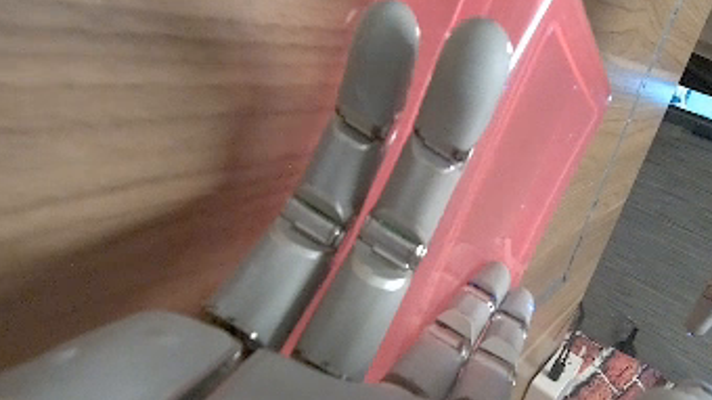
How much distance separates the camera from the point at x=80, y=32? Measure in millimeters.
Roughly 91 millimeters.
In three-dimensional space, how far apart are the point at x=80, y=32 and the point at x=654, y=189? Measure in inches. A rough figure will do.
Close to 82 inches.
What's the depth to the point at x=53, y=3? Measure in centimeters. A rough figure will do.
Somewhere near 9 centimeters.
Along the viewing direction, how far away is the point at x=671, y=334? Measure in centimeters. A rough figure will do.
Somewhere near 165 centimeters.
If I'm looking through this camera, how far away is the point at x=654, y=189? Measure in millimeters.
The camera is 1749 millimeters from the point at x=654, y=189.
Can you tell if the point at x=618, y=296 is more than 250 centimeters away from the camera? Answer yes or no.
no
